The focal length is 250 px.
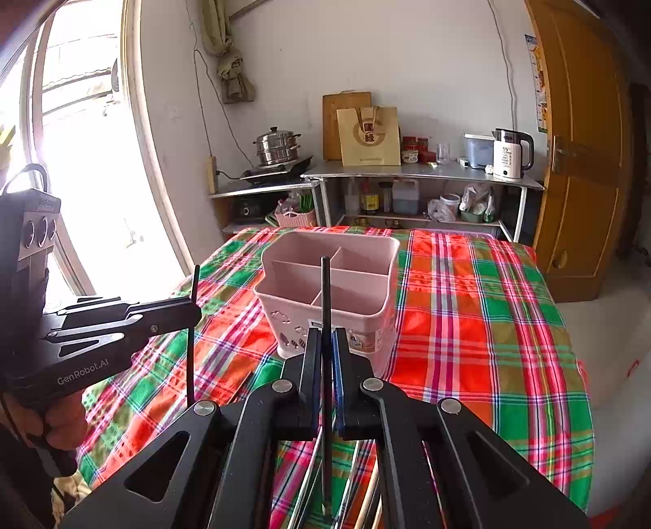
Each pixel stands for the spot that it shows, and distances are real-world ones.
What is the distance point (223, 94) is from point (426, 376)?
1.874 metres

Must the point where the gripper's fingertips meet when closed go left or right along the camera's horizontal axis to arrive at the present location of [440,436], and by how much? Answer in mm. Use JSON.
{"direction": "right", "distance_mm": 35}

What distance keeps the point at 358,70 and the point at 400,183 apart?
0.775 metres

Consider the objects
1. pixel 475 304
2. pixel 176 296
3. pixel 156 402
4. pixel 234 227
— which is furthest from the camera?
pixel 234 227

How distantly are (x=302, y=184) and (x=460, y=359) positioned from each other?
3.585ft

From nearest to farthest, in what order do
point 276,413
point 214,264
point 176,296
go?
point 276,413 < point 176,296 < point 214,264

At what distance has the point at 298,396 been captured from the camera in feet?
0.255

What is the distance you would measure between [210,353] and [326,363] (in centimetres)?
29.4

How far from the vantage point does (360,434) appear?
67 millimetres

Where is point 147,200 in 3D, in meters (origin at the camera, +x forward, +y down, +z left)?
(1.159, -0.426, 1.029)

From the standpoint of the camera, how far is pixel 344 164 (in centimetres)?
126.5

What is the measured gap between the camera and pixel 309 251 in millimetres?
326

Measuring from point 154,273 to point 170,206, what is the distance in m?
1.409

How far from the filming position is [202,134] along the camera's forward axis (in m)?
1.233

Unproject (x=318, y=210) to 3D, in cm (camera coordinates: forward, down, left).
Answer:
(127.4, -32.2, 2.5)

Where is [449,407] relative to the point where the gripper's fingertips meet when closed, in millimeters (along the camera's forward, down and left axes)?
(-64, 7, -40)

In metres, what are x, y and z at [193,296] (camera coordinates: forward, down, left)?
(0.167, 0.018, 0.096)

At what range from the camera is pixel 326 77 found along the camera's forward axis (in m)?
1.220

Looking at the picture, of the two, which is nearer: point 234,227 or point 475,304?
point 475,304

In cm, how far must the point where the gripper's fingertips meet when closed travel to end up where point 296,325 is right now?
15.2

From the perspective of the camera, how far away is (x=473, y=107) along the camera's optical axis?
1.029 meters

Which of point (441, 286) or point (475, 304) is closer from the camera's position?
point (475, 304)

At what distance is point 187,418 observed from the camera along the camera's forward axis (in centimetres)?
6.0

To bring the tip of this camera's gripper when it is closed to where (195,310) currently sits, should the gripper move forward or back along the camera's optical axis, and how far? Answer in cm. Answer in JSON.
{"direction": "forward", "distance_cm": 3.1}

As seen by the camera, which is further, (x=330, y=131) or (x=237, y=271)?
(x=330, y=131)

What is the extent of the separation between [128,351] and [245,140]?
184.8 centimetres

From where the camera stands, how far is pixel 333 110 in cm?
131.3
